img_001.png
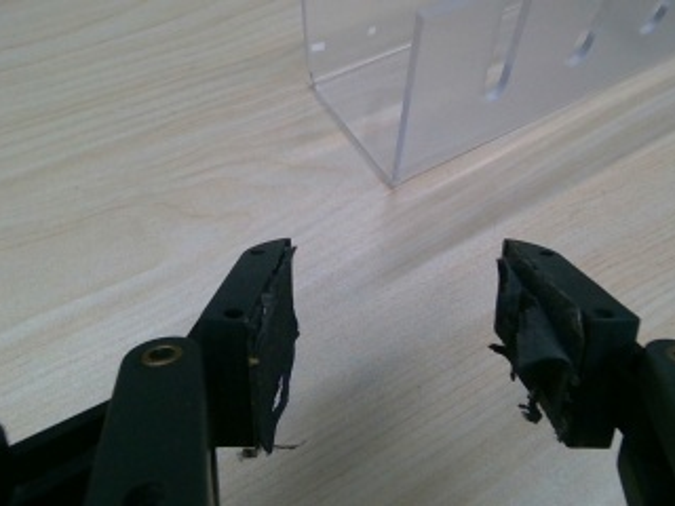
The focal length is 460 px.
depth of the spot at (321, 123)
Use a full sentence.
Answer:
Relative to the camera, the spot at (321, 123) sits at a depth of 20.1 centimeters.
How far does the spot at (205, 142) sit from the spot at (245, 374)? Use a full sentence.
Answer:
From the spot at (245, 374) to the spot at (205, 142) it is 14.5 centimeters.
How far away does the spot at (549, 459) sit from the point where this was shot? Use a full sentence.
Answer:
In camera coordinates, the spot at (549, 459) has a depth of 13.6 centimeters.
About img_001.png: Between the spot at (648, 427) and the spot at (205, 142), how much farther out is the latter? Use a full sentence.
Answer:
With the spot at (648, 427) set to zero depth, the spot at (205, 142) sits at 13.7 centimeters.
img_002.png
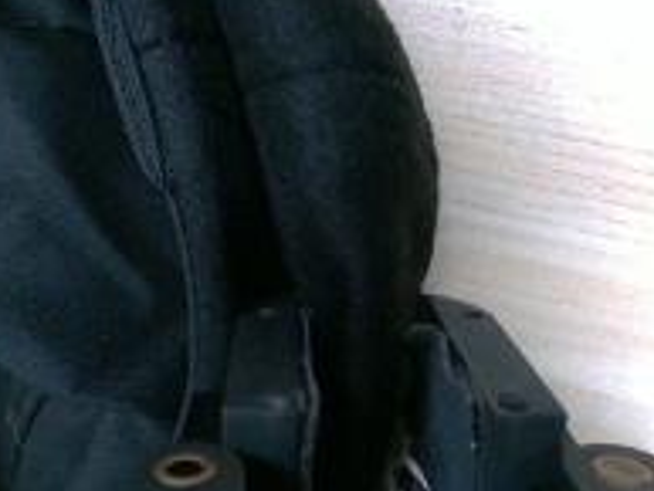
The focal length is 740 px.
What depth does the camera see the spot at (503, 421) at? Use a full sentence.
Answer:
Looking through the camera, the spot at (503, 421) is about 7.3 centimeters away.
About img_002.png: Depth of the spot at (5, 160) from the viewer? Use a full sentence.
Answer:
The distance between the lens and the spot at (5, 160) is 12.2 centimeters.
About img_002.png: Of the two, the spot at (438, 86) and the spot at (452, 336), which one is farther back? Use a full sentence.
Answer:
Out of the spot at (438, 86) and the spot at (452, 336), the one further from the camera is the spot at (438, 86).
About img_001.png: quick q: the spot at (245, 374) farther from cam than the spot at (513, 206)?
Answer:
Nope.
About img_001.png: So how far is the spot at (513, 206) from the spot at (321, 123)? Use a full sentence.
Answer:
The vector from the spot at (513, 206) to the spot at (321, 123) has a length of 8.8 centimeters.
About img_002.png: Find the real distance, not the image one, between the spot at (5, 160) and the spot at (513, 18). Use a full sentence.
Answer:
Taking depth into account, the spot at (5, 160) and the spot at (513, 18) are 8.9 centimeters apart.
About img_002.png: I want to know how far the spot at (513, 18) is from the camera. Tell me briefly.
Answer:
The spot at (513, 18) is at a depth of 13.1 centimeters.
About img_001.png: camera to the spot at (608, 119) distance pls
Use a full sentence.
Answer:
Along the camera's viewing axis, the spot at (608, 119) is 20.4 centimeters out.
